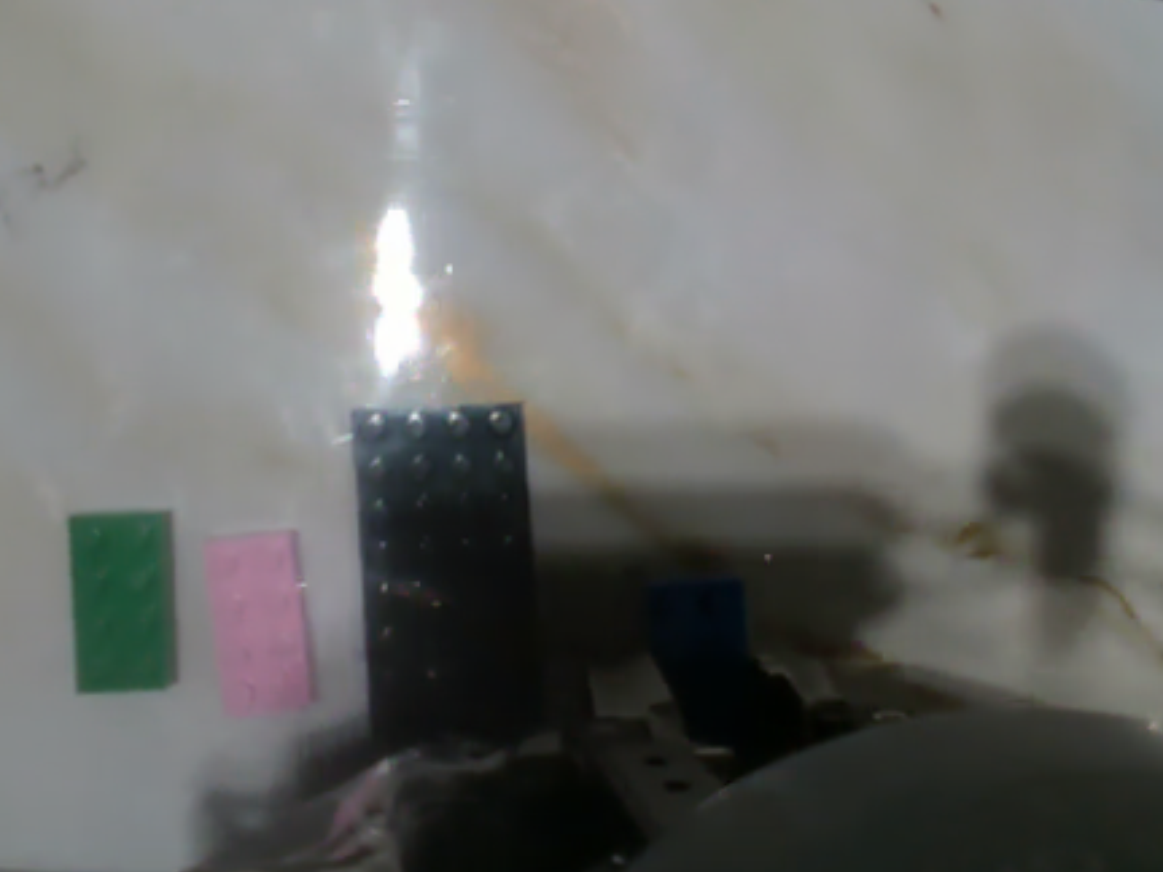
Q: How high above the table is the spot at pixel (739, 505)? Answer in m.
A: 0.000 metres
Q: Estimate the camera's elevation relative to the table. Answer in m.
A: 0.227 metres
